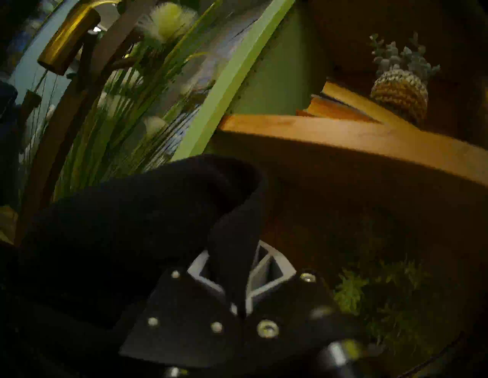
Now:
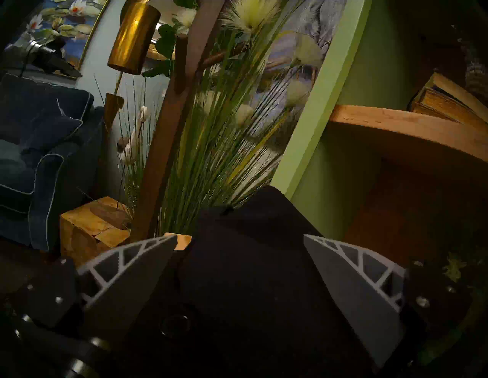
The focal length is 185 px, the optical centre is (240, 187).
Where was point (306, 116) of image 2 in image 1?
[195, 124]
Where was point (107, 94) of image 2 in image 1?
[28, 92]
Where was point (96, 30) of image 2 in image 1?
[43, 27]
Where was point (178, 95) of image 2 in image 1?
[78, 94]
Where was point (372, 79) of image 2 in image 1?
[270, 99]
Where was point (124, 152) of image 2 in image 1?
[23, 153]
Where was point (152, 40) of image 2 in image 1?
hidden
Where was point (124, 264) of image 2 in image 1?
on the gripper
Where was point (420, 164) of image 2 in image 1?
[311, 181]
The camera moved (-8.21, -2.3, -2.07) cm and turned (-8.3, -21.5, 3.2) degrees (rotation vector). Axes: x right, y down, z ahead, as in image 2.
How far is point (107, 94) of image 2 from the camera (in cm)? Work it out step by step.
Same point in image 1: (28, 92)
Lens distortion: too large to triangulate
Depth ≈ 98.8 cm
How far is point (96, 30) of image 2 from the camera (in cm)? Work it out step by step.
Same point in image 1: (43, 27)
Lens distortion: too large to triangulate
Depth ≈ 109.5 cm
